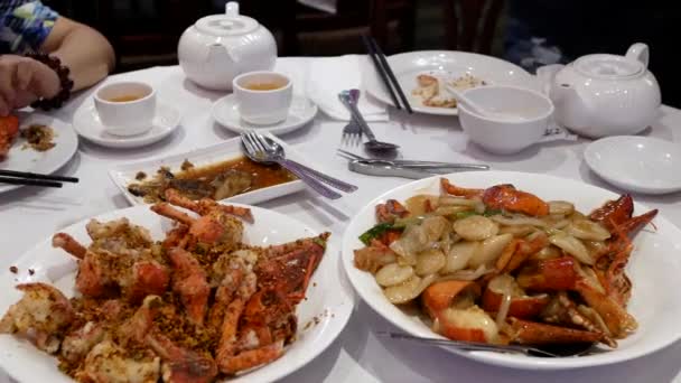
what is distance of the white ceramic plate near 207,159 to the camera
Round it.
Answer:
The depth is 1.3 m.
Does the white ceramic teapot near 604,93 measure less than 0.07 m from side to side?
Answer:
No
